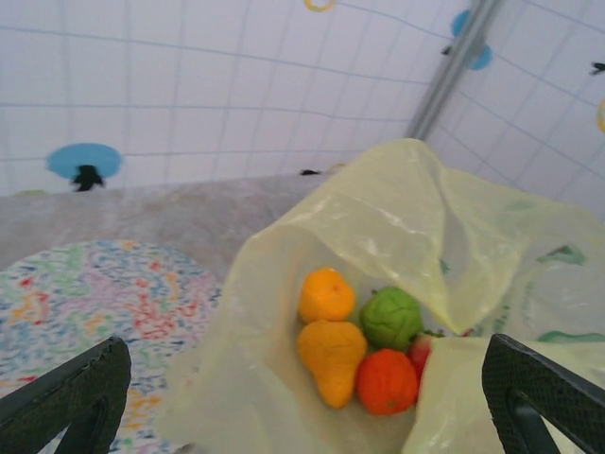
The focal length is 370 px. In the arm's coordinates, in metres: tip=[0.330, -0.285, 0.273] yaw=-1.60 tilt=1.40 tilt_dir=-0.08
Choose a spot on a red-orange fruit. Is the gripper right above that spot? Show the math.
Red-orange fruit: pixel (387, 381)
Where the gripper would land: below the image
Gap right in the image ≈ 0.147 m
Gap up in the image ≈ 0.132 m
Image right, in the arm's axes = (cos(yaw), sin(yaw)) = (cos(-1.60), sin(-1.60)) = (-0.029, -1.000)
Image up, in the arm's axes = (-sin(yaw), cos(yaw)) = (1.000, -0.029)
Move = gap right × image right + gap up × image up = 0.147 × (-0.029, -1.000) + 0.132 × (1.000, -0.029) = (0.128, -0.151) m
Target = tip + move = (0.330, -0.285) + (0.128, -0.151) = (0.458, -0.436) m
Length of the move = √(0.128² + (-0.151)²) = 0.198 m
Lined up (within 0.02 m)? 0.198 ≥ 0.02, so no
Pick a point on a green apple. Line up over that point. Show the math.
Green apple: pixel (390, 318)
Where the gripper would land: below the image
Gap right in the image ≈ 0.162 m
Gap up in the image ≈ 0.206 m
Image right, in the arm's axes = (cos(yaw), sin(yaw)) = (cos(-1.60), sin(-1.60)) = (-0.029, -1.000)
Image up, in the arm's axes = (-sin(yaw), cos(yaw)) = (1.000, -0.029)
Move = gap right × image right + gap up × image up = 0.162 × (-0.029, -1.000) + 0.206 × (1.000, -0.029) = (0.201, -0.168) m
Target = tip + move = (0.330, -0.285) + (0.201, -0.168) = (0.531, -0.453) m
Length of the move = √(0.201² + (-0.168)²) = 0.262 m
Lined up already (within 0.02 m)? 0.262 ≥ 0.02, so no
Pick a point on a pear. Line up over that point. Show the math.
Pear: pixel (331, 355)
Where the gripper would land: below the image
Gap right in the image ≈ 0.093 m
Gap up in the image ≈ 0.152 m
Image right, in the arm's axes = (cos(yaw), sin(yaw)) = (cos(-1.60), sin(-1.60)) = (-0.029, -1.000)
Image up, in the arm's axes = (-sin(yaw), cos(yaw)) = (1.000, -0.029)
Move = gap right × image right + gap up × image up = 0.093 × (-0.029, -1.000) + 0.152 × (1.000, -0.029) = (0.149, -0.097) m
Target = tip + move = (0.330, -0.285) + (0.149, -0.097) = (0.479, -0.382) m
Length of the move = √(0.149² + (-0.097)²) = 0.178 m
Lined up already (within 0.02 m)? 0.178 ≥ 0.02, so no
